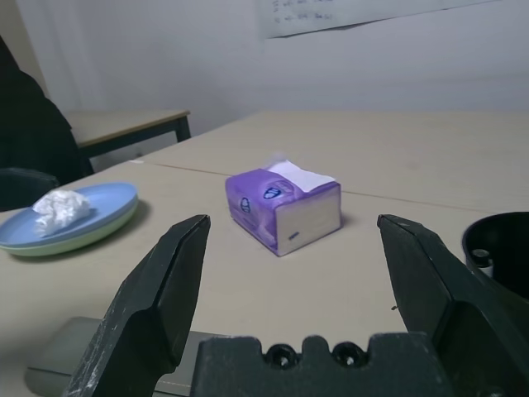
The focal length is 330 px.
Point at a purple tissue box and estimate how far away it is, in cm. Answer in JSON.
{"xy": [285, 217], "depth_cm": 34.6}
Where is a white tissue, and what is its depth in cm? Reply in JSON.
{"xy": [61, 207], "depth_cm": 44.4}
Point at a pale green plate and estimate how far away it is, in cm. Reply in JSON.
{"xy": [67, 246], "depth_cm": 40.4}
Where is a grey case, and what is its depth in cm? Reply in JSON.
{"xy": [50, 370], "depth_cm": 22.9}
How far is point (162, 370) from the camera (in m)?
0.086
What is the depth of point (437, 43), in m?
1.088
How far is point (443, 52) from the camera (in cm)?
108.7
